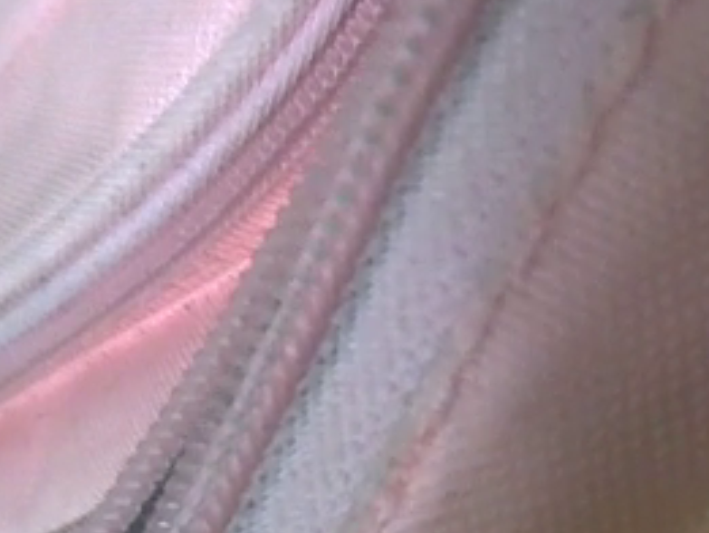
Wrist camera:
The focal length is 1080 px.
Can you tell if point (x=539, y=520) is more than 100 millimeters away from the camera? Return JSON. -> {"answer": false}
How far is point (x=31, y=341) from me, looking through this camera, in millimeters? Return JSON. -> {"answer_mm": 149}
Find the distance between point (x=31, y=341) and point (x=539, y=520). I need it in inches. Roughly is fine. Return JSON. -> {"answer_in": 4}
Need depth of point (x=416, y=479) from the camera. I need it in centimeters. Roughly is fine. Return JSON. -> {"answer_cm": 7}
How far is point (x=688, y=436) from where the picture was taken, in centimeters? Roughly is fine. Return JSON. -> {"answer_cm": 7}
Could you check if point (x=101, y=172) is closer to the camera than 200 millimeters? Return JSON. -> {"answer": true}
